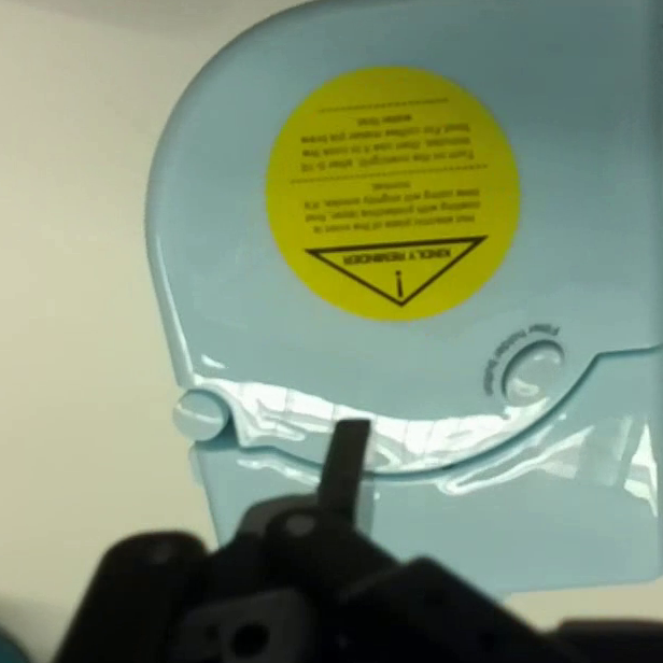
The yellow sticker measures 6.4 cm across.
